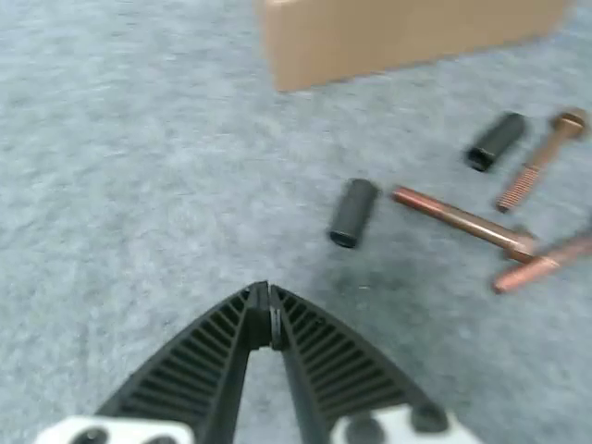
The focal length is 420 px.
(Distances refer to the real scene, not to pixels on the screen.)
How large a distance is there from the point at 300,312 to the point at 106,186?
0.580 feet

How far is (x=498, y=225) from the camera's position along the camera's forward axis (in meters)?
0.225

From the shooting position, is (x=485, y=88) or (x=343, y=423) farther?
(x=485, y=88)

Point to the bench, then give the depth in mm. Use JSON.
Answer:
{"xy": [111, 185], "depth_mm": 247}

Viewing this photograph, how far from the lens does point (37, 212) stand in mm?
242

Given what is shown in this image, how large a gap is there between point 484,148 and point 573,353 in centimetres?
11.0

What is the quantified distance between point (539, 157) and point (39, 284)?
0.280 m

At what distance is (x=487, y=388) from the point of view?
195mm

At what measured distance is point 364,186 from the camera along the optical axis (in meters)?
0.221

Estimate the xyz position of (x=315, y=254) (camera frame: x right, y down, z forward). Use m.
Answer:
(0.011, 0.018, 0.224)

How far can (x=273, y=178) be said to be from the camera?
0.800 feet

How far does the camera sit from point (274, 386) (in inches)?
7.87

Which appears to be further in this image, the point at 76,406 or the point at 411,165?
the point at 411,165

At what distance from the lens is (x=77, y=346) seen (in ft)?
0.696

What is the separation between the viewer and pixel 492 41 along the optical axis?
26.6cm

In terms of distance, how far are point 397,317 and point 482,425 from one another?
59 millimetres

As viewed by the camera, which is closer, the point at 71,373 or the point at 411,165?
the point at 71,373

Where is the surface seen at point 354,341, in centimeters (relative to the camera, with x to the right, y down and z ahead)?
(1.4, 2.8, 9.9)
